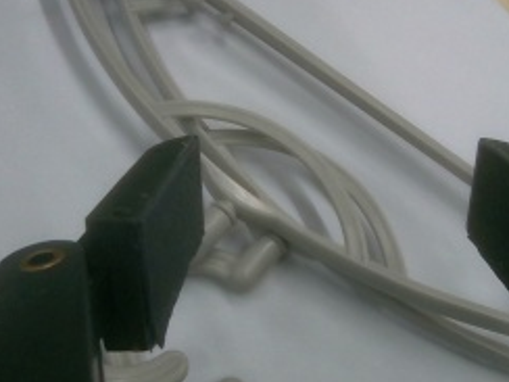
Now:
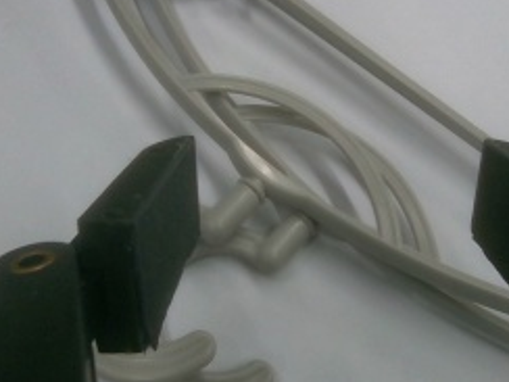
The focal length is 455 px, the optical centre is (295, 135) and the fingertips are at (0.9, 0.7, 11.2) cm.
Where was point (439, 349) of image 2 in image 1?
[407, 362]
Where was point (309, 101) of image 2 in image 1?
[279, 123]
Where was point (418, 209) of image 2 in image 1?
[386, 227]
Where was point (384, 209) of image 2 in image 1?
[352, 227]
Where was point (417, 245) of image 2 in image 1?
[385, 262]
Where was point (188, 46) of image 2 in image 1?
[163, 74]
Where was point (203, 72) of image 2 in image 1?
[177, 98]
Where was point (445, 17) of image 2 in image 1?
[412, 39]
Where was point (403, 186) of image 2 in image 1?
[371, 204]
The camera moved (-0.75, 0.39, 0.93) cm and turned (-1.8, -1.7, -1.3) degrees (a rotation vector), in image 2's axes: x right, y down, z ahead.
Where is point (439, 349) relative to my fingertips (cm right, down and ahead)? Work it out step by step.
Same point in image 1: (407, 362)
Lens distortion: small
Corrected for the turn = (407, 362) rotated by (1.8, 1.7, 1.3) degrees = (415, 349)
Disparity in x = 415 − 439 = -24 px
Pixels from centre = 415 − 295 = 120 px
Depth = (focal length × move right − pixels from centre × move ahead) / disparity = (455 × (-0.75) − 120 × 0.93) / (-24) = (-341.25 − 111.6) / (-24) = -452.85 / (-24) = 18.9 cm
Right of the camera = (x − centre x) × depth / focal length = (439 − 295) × 18.9 / 455 = 6.0 cm
Down from the camera = (y − centre y) × depth / focal length = (349 − 135) × 18.9 / 455 = 8.9 cm
From the fingertips = (right, down, depth) − fingertips = (6.0, 8.9, 18.9) − (0.9, 0.7, 11.2) = (5.1, 8.2, 7.7) cm
If I closed now, would that point be between the fingertips? no
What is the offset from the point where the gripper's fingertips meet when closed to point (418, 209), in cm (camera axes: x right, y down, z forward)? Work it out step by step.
Same point in image 1: (386, 227)
Lens distortion: small
Corrected for the turn = (386, 227) rotated by (1.8, 1.7, 1.3) degrees = (398, 215)
Disparity in x = 398 − 418 = -20 px
Pixels from centre = 398 − 295 = 103 px
Depth = (focal length × move right − pixels from centre × move ahead) / disparity = (455 × (-0.75) − 103 × 0.93) / (-20) = (-341.25 − 95.79) / (-20) = -437.04 / (-20) = 21.9 cm
Right of the camera = (x − centre x) × depth / focal length = (418 − 295) × 21.9 / 455 = 5.9 cm
Down from the camera = (y − centre y) × depth / focal length = (209 − 135) × 21.9 / 455 = 3.6 cm
From the fingertips = (right, down, depth) − fingertips = (5.9, 3.6, 21.9) − (0.9, 0.7, 11.2) = (5.0, 2.9, 10.7) cm
If I closed now, would that point be between the fingertips? no
